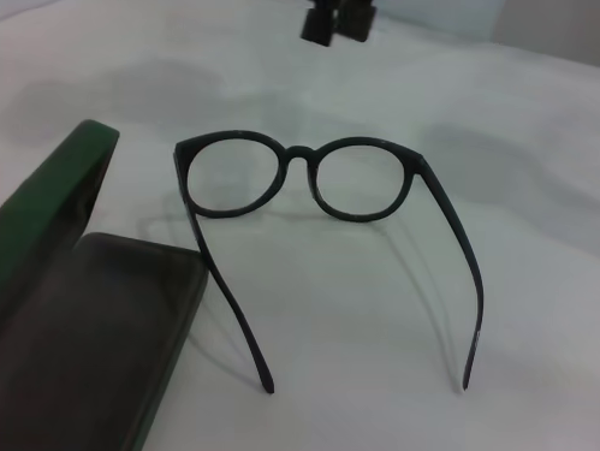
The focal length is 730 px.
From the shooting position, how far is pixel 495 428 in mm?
319

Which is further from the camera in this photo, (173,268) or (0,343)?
(173,268)

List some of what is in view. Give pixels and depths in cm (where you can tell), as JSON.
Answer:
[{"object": "glasses", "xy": [313, 171]}, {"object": "case", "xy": [35, 342], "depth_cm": 30.9}]

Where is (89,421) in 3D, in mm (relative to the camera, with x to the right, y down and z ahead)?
(-80, 74, 280)

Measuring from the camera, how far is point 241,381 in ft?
1.046

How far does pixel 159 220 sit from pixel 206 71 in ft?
0.759

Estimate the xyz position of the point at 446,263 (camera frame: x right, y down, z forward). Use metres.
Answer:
(0.085, 0.022, 0.422)

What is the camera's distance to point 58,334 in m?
0.315

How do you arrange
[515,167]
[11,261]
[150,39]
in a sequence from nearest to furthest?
1. [11,261]
2. [515,167]
3. [150,39]

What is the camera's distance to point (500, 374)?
348mm

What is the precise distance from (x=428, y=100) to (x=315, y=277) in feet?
0.968

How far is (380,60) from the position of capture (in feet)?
2.298

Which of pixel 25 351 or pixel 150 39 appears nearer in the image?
pixel 25 351

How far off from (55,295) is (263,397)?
4.19 inches

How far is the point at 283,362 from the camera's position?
1.092ft

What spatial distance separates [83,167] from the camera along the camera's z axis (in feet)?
0.998

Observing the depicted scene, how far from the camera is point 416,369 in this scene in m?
0.343

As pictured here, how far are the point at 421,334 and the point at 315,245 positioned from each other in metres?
0.085
